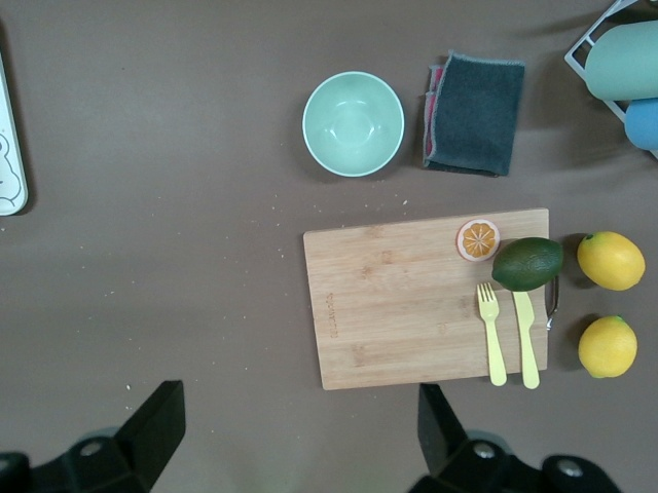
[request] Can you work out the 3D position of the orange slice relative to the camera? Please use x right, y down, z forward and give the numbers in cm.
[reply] (19.6, -1.3, 52.8)
